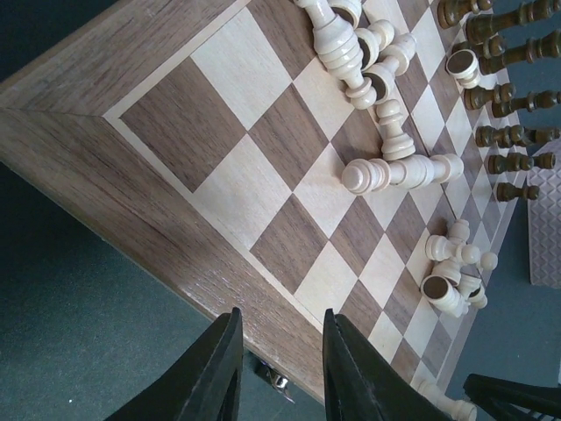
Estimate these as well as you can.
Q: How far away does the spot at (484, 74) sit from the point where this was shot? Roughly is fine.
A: 10 inches
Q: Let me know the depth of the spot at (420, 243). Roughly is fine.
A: 8 inches
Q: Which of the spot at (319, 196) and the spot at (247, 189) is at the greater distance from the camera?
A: the spot at (319, 196)
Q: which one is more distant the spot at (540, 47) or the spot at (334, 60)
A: the spot at (540, 47)
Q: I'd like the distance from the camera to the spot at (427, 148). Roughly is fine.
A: 8 inches
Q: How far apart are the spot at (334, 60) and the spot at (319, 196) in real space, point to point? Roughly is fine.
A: 2 inches
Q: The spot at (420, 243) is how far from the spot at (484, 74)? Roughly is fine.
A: 5 inches
